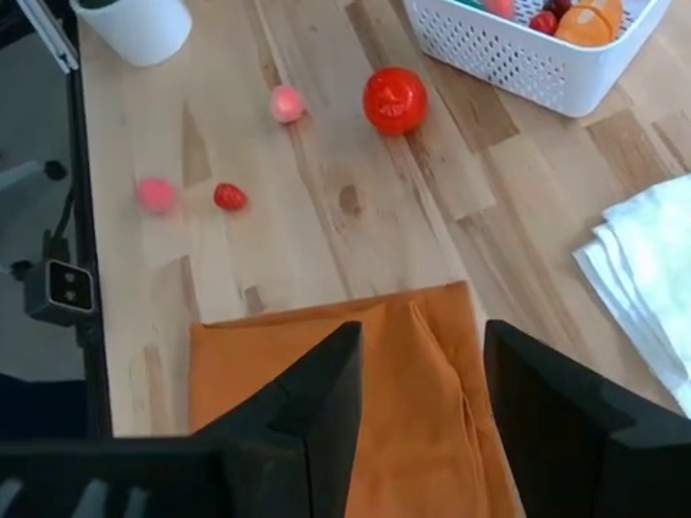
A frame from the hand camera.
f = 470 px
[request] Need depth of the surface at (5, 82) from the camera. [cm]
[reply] It's 220.3 cm away.
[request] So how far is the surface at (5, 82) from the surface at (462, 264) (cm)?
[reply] Close to 256.9 cm.
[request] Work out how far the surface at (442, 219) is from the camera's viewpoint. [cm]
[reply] I'd estimate 37.0 cm.
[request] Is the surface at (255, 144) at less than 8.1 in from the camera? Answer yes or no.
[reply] No.
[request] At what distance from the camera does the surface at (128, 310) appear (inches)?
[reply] Depth: 17.2 in.
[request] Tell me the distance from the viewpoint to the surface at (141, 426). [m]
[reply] Roughly 0.392 m from the viewpoint.
